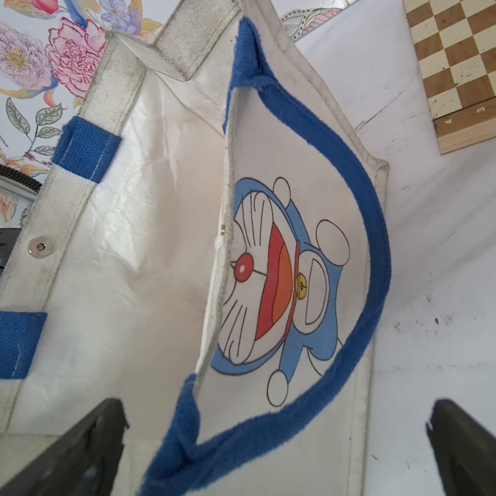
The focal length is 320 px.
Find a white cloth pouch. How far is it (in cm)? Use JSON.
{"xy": [199, 264], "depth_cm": 32.6}
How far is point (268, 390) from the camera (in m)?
0.222
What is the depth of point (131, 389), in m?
0.234
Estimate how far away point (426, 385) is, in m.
0.255
